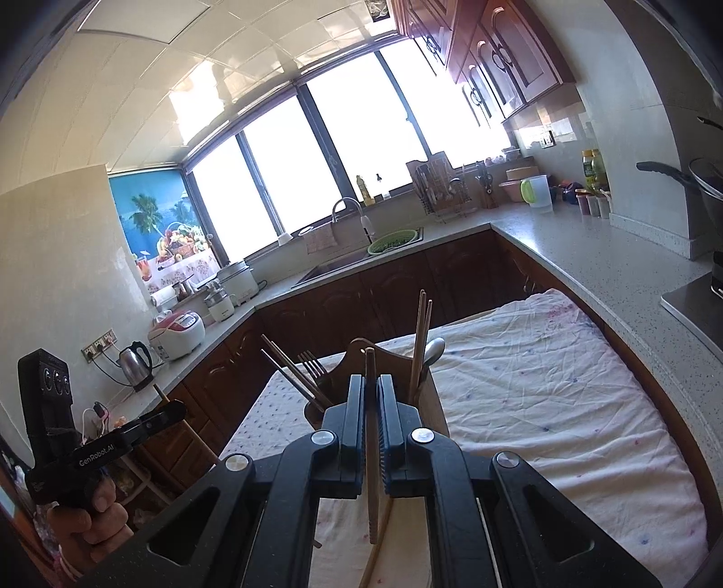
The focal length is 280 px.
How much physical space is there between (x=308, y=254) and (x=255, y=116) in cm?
131.9

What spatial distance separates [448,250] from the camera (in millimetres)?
1294

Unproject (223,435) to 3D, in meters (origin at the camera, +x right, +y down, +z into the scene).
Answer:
(-0.714, 0.616, 1.144)

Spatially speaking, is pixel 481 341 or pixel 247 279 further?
pixel 247 279

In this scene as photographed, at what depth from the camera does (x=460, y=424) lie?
0.37m

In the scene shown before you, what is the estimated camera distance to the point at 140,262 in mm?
1494

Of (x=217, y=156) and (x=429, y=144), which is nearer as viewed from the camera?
(x=429, y=144)

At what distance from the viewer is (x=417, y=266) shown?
1359 mm

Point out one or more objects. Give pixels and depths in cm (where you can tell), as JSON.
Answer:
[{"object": "spoon", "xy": [434, 348], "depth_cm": 30.0}, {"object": "holder", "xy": [362, 358]}, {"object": "fork", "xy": [312, 362]}]

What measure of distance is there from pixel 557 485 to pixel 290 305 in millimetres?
1557

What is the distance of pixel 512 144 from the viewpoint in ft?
5.02

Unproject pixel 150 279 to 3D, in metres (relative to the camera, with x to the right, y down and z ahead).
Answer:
(-1.578, -0.228, 1.568)

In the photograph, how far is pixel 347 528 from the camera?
273 mm

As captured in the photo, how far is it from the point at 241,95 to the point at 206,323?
1805 millimetres

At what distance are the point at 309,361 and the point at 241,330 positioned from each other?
4.304 ft

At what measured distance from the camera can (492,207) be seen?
1.48 meters

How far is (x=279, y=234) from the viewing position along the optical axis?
2200mm

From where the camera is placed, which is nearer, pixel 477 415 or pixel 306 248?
pixel 477 415
